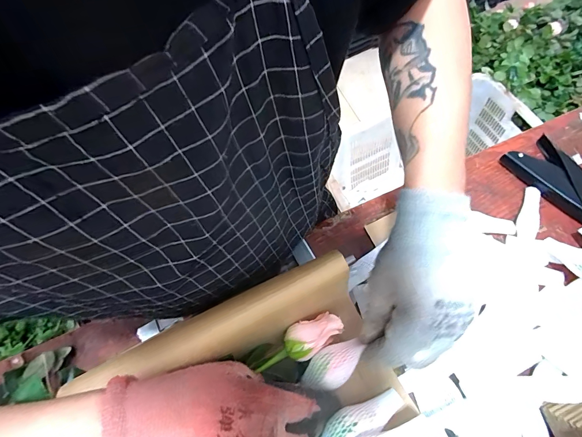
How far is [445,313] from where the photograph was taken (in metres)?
0.212

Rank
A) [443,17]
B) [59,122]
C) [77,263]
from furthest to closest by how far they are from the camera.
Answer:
1. [443,17]
2. [77,263]
3. [59,122]

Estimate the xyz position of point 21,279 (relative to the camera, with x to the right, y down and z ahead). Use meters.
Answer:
(-0.133, 0.031, 0.186)

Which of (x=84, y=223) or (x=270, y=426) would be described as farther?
(x=270, y=426)

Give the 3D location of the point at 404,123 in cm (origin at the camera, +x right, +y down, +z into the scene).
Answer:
(9.3, -7.7, 26.4)

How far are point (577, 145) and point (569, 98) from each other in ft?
3.992

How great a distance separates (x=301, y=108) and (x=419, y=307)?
147 mm

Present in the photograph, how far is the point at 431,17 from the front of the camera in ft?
0.840

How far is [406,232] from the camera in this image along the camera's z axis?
23.2cm

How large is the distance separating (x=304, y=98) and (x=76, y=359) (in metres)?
0.420

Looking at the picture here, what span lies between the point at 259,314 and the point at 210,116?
0.502 feet

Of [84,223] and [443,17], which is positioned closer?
[84,223]

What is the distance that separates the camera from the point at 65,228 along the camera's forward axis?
0.169 meters

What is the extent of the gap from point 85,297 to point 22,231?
78 mm

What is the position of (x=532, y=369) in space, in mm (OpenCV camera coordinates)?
(259, 162, 324)

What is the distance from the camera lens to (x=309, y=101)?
0.190 meters

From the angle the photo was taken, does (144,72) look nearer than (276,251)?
Yes

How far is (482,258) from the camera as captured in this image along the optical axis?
0.401 meters

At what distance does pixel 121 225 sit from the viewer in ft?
0.602

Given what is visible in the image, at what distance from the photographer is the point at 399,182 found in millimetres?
1318

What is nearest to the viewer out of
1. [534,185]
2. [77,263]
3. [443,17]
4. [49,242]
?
[49,242]

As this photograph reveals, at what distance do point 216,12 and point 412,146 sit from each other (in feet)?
0.549

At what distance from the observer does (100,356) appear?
42.2 cm
